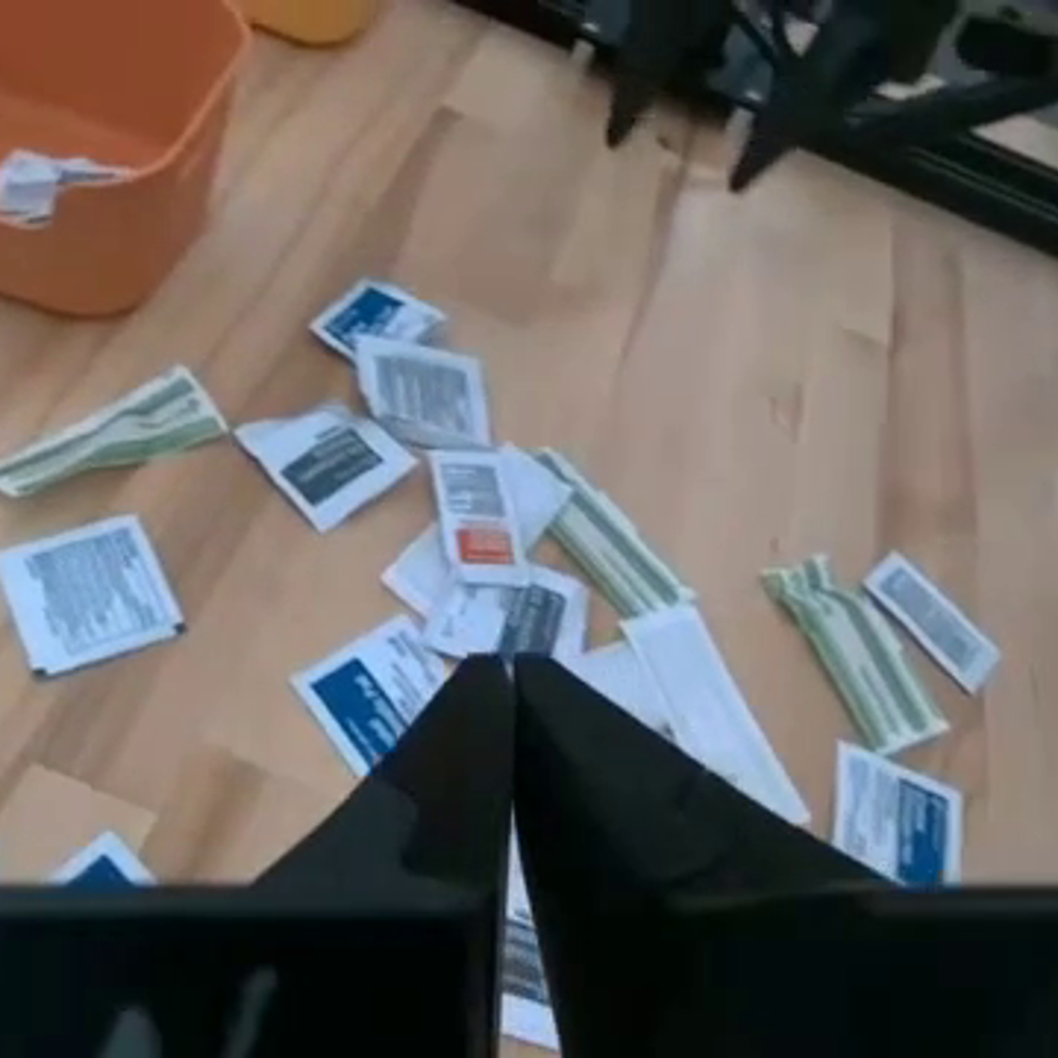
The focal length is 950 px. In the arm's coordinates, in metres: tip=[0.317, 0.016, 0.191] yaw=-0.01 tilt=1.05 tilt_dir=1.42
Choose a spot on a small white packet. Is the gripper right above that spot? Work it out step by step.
Small white packet: pixel (333, 456)
Where the gripper would land: (290, 1049)
Gap right in the picture ≈ -0.005 m, ignoring height (the point only appears right of the landing spot because of the viewpoint)
Gap up in the picture ≈ 0.202 m
Picture right, in the arm's axes = (cos(yaw), sin(yaw)) = (cos(-0.01), sin(-0.01)) = (1.000, -0.010)
Picture up, in the arm's axes = (-sin(yaw), cos(yaw)) = (0.010, 1.000)
Move = gap right × picture right + gap up × picture up = -0.005 × (1.000, -0.010) + 0.202 × (0.010, 1.000) = (-0.003, 0.202) m
Goal = tip + move = (0.317, 0.016) + (-0.003, 0.202) = (0.314, 0.218) m
Length of the move = √((-0.003)² + 0.202²) = 0.202 m
Lined up (within 0.02 m)? 0.202 ≥ 0.02, so no
